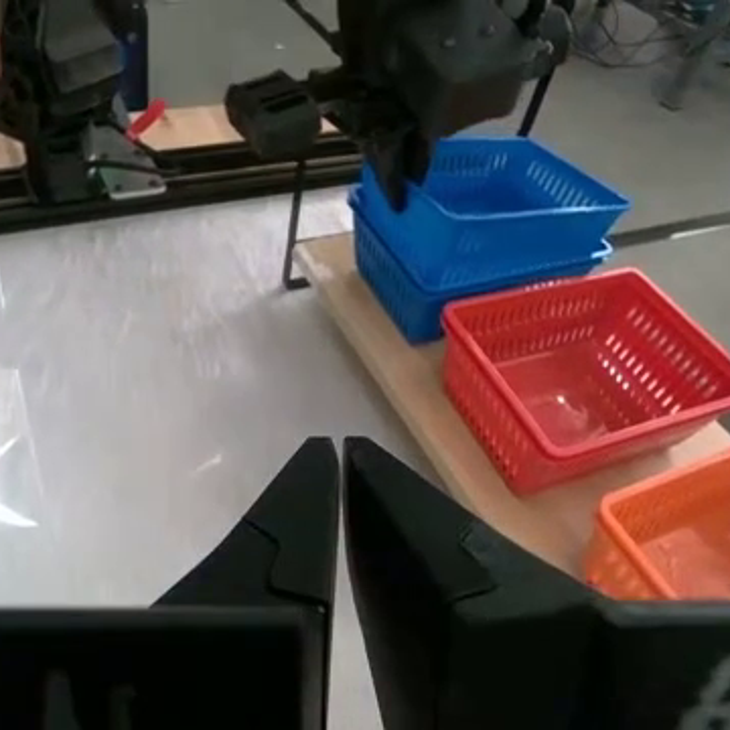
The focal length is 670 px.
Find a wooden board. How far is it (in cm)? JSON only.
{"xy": [548, 520], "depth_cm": 37.4}
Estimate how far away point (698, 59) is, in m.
3.012
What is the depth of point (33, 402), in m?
0.440
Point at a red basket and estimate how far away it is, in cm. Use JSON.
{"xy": [589, 376], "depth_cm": 46.0}
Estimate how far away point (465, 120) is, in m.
0.306
